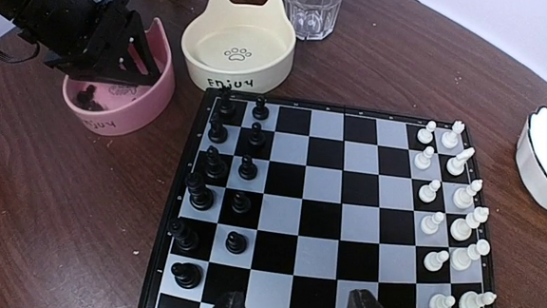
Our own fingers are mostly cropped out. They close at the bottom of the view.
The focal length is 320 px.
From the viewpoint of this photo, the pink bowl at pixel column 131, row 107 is eleven inches away.
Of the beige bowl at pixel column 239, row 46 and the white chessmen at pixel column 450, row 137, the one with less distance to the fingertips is the white chessmen.
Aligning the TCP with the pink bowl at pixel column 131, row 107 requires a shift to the left.
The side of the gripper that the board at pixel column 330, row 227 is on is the right.
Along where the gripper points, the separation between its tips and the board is five inches.
